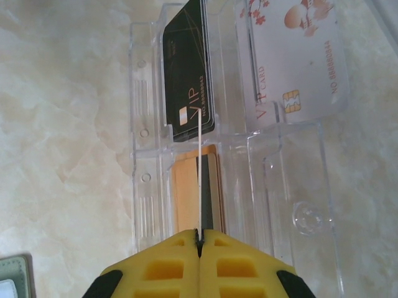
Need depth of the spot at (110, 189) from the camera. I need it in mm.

About 193 mm.

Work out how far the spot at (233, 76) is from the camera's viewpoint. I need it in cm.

About 22.6 cm.

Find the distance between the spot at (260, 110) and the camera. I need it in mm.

About 139 mm.

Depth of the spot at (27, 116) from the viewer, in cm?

About 19.0 cm.

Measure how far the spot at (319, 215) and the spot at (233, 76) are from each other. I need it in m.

About 0.149 m.

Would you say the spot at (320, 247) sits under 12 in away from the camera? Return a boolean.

True

